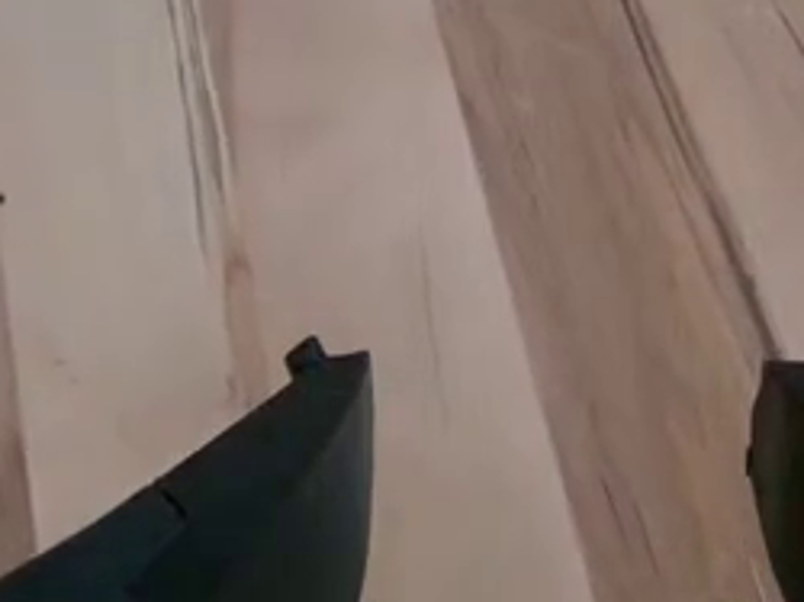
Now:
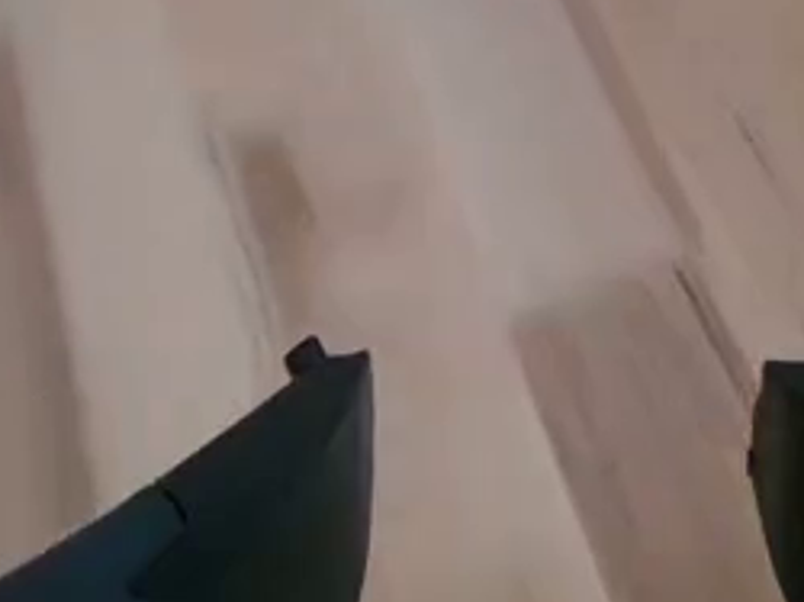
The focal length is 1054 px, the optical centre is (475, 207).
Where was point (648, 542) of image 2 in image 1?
[540, 222]
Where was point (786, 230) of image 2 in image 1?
out of view
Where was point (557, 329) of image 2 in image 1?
[474, 10]
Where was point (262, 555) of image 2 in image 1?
on the gripper
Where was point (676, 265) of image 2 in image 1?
out of view
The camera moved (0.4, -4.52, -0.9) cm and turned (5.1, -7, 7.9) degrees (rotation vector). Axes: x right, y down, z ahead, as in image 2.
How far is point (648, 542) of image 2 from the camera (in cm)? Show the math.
In image 1: (540, 222)
Lens distortion: small
Without the rotation = (540, 222) rotated by (-5.1, 7, -7.9) degrees = (679, 299)
Disparity in y = 299 - 542 = -243 px
Pixels from centre = 299 - 207 = 92 px
Depth = (focal length · move down - pixels from centre · move ahead) / disparity = (1054 · (-4.52) - 92 · (-0.9)) / (-243) = (-4764.08 - (-82.8)) / (-243) = -4681.28 / (-243) = 19.3 cm
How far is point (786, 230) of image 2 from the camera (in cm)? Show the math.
In image 1: out of view, so can't triangulate
Depth by eye ≈ 21.1 cm
